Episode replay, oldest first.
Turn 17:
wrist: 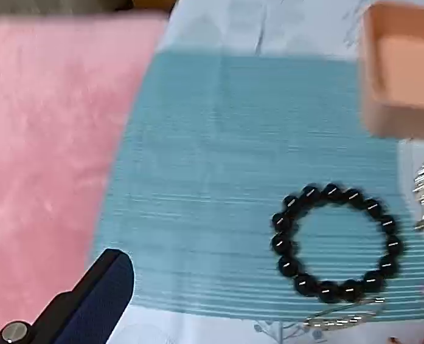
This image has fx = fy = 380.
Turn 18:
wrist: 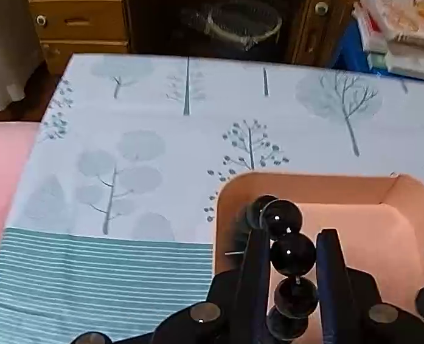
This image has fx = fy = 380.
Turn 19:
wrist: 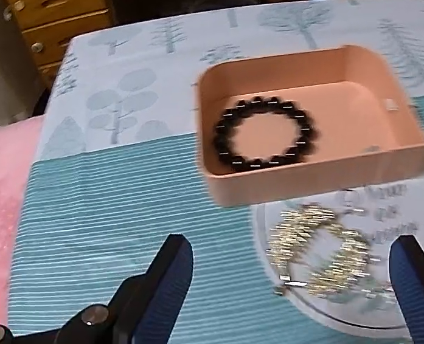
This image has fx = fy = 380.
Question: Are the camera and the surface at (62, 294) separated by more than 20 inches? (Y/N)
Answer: N.

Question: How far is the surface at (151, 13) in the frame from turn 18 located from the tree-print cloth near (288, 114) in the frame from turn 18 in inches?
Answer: approx 35.6 inches

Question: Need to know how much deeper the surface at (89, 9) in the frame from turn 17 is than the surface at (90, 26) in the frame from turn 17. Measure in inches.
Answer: Estimated 23.7 inches.

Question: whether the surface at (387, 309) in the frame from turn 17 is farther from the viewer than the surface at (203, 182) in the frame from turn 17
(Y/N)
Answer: N.

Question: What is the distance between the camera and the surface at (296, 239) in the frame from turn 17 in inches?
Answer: 9.9 inches from the camera.

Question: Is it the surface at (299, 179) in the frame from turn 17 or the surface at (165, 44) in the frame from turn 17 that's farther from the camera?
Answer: The surface at (165, 44) in the frame from turn 17 is further.

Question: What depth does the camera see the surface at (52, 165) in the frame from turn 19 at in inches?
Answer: Around 14.2 inches.

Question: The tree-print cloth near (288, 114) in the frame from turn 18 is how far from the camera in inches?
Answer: The camera is 14.5 inches from the tree-print cloth near (288, 114) in the frame from turn 18.

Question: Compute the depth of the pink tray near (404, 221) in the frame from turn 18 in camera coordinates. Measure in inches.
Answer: It's about 11.8 inches away.

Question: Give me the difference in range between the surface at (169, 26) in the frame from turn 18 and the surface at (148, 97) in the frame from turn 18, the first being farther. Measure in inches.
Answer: Depth difference is 32.5 inches.

